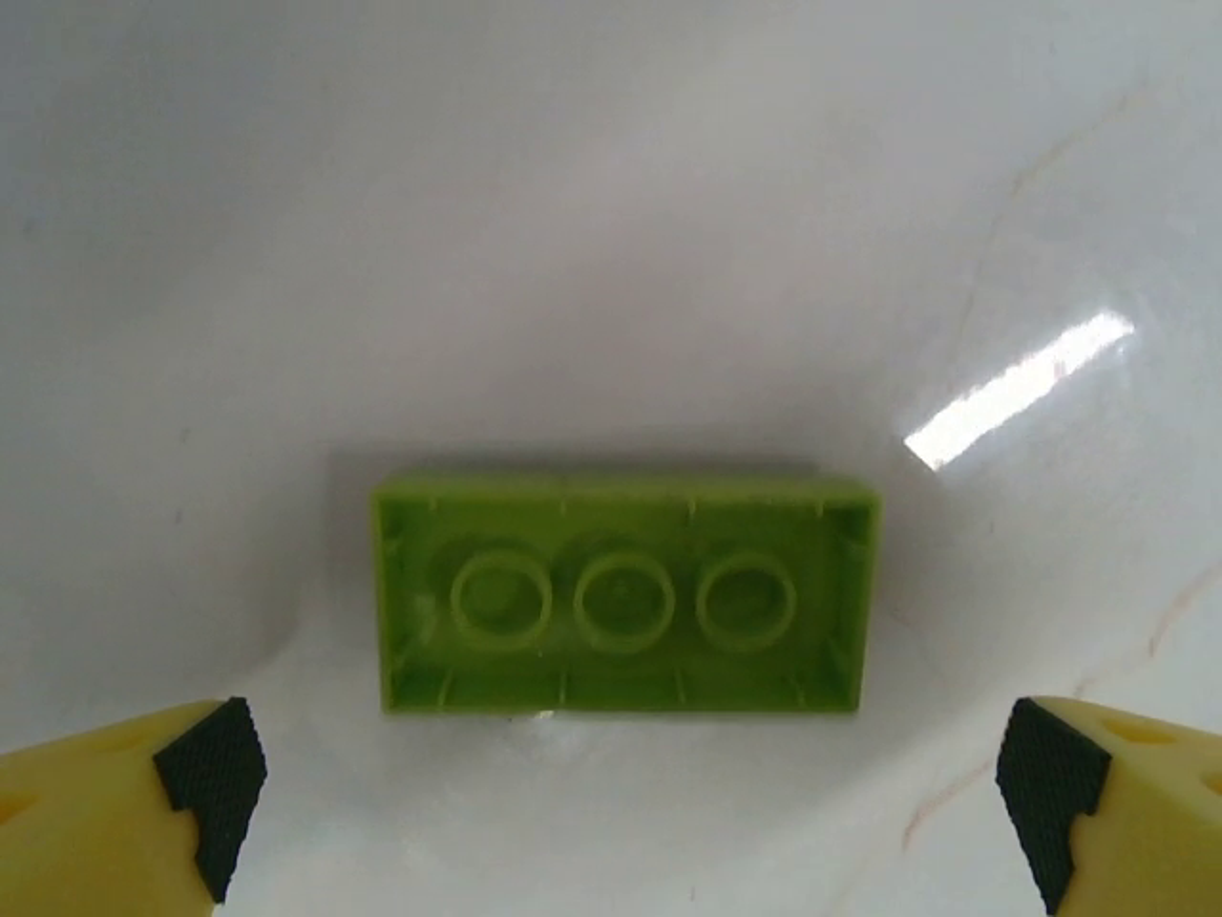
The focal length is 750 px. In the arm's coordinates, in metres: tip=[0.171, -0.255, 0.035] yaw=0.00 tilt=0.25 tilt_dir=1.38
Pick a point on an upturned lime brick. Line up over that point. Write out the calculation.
Upturned lime brick: at (625, 597)
Going straight down, the gripper lands at: (621, 706)
Offset right in the image ~ 0.001 m
Offset up in the image ~ 0.014 m
Image right, in the arm's axes = (cos(yaw), sin(yaw)) = (cos(0.00), sin(0.00)) = (1.000, 0.000)
Image up, in the arm's axes = (-sin(yaw), cos(yaw)) = (0.000, 1.000)
Move = offset right * image right + offset up * image up = 0.001 * (1.000, 0.000) + 0.014 * (0.000, 1.000) = (0.001, 0.014) m
Target = tip + move = (0.171, -0.255) + (0.001, 0.014) = (0.172, -0.241) m
Length of the move = sqrt(0.001**2 + 0.014**2) = 0.014 m
Lined up before moving (within 0.02 m)? 0.014 < 0.02, so yes
